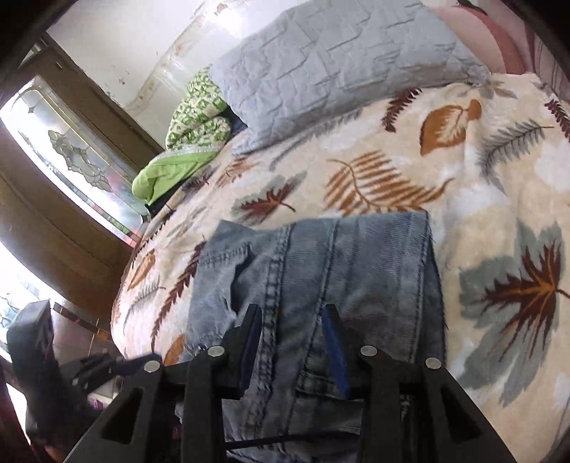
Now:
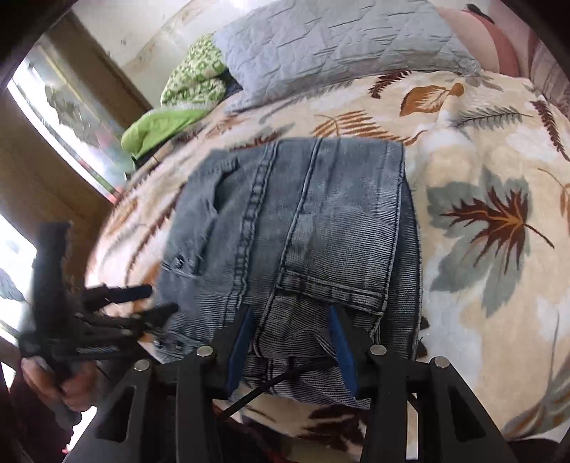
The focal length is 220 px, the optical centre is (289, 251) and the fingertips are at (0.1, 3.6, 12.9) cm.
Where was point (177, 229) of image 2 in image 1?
[197, 318]
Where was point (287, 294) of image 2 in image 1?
[308, 397]
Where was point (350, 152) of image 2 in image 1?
[369, 236]
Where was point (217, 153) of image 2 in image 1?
[228, 229]
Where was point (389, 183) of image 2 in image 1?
[410, 271]
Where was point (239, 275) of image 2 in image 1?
[263, 380]
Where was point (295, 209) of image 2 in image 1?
[314, 310]
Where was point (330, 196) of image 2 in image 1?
[350, 294]
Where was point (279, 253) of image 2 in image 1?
[301, 356]
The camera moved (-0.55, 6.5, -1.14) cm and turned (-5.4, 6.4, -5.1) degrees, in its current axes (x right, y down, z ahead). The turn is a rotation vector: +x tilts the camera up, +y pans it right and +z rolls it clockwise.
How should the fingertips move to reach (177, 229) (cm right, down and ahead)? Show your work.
In image 1: (197, 318)
Lens distortion: too large to triangulate
Depth ~ 20.8 cm
Right of the camera ~ -11.6 cm
Down from the camera ~ -2.3 cm
From the fingertips = (right, down, depth) - fingertips = (-11.6, -2.3, 20.8) - (0.1, 3.6, 12.9) = (-11.7, -5.9, 7.9) cm
Between the fingers? no
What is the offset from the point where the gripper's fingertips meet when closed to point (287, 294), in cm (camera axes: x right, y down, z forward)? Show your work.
In image 1: (308, 397)
Lens distortion: too large to triangulate
Depth ~ 12.4 cm
Right of the camera = (x - centre x) * depth / focal length = (287 - 289) * 12.4 / 220 = -0.1 cm
Down from the camera = (y - centre y) * depth / focal length = (294 - 251) * 12.4 / 220 = 2.4 cm
From the fingertips = (right, down, depth) - fingertips = (-0.1, 2.4, 12.4) - (0.1, 3.6, 12.9) = (-0.2, -1.2, -0.5) cm
Between the fingers? maybe
